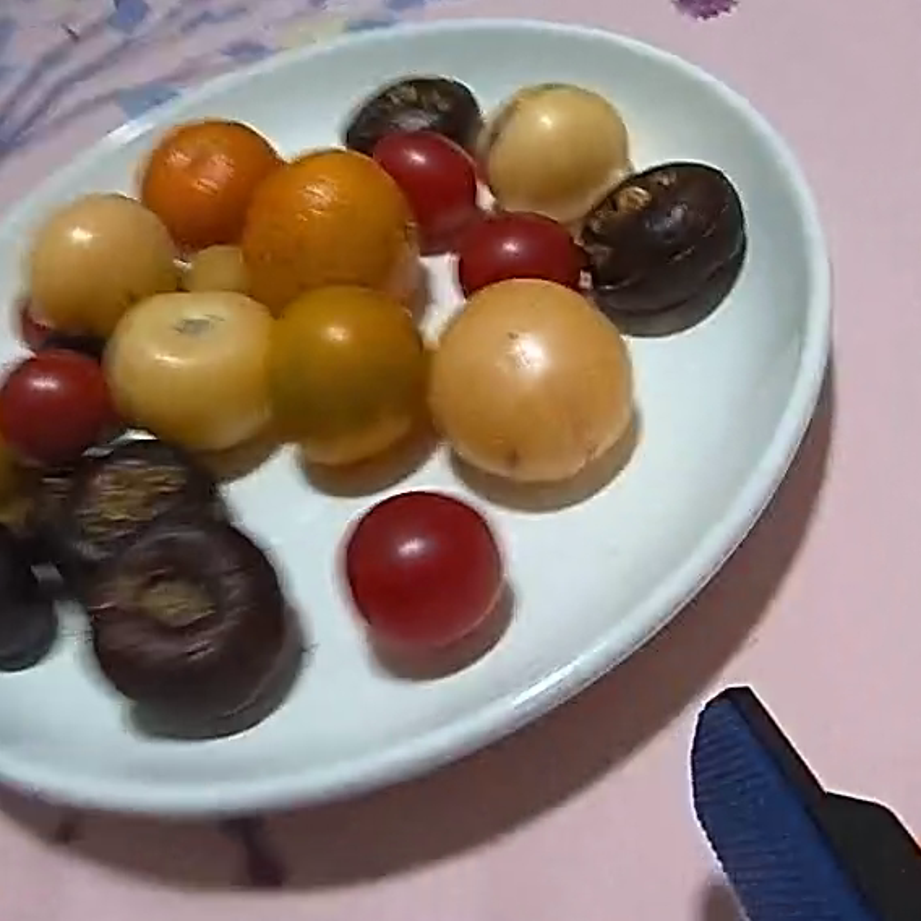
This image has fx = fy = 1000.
[request] What gripper opening do I need for the tomato @ 419,561? I need it in centimetres.
[reply] 2.8 centimetres
[request] What's the camera depth reading for the white plate @ 599,569? I need it in centimetres.
[reply] 18.7 centimetres
